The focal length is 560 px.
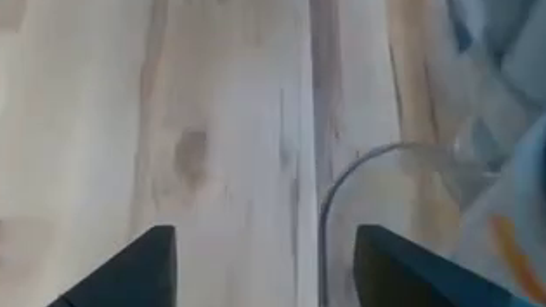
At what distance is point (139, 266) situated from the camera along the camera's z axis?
0.08 m

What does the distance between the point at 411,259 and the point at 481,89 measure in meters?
0.15

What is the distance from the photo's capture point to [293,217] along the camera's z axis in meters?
0.28

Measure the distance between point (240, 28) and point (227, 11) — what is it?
0.02 metres

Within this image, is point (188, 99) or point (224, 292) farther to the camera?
point (188, 99)

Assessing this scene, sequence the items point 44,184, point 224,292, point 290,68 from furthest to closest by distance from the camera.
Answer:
point 290,68
point 44,184
point 224,292

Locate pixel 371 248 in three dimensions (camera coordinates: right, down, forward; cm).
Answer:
(1.6, 1.6, 9.7)

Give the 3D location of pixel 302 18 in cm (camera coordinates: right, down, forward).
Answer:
(1.7, -8.1, 34.2)

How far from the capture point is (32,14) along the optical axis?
13.76 inches

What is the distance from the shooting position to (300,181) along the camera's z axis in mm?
293

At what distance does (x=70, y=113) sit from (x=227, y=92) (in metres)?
0.09

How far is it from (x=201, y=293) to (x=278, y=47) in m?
0.15

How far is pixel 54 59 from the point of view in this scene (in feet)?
1.09

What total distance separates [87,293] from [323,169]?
0.23 metres

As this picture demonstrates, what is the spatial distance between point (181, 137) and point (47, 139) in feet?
0.25

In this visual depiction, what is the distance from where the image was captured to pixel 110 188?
0.29 m

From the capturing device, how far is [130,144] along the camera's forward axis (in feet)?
1.00

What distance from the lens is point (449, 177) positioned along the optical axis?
0.29 meters

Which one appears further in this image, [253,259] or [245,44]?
[245,44]

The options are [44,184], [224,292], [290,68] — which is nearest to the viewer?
[224,292]

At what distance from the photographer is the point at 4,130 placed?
0.31 meters

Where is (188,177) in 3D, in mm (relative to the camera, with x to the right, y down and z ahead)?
(-45, 13, 295)

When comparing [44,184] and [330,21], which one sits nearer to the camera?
[44,184]
